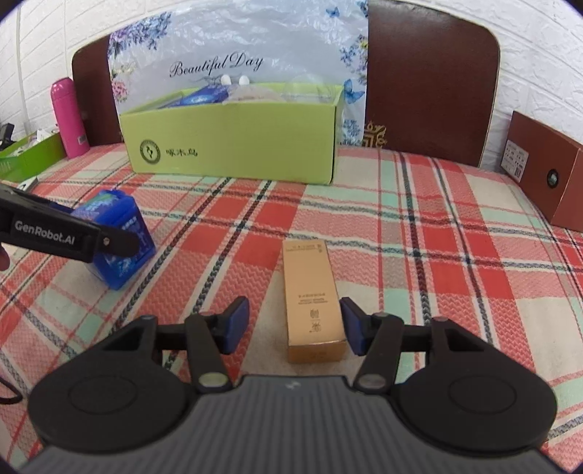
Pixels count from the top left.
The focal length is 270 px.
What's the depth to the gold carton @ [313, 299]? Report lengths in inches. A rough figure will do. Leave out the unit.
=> 5
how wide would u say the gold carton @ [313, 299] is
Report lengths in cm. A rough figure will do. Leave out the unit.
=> 3
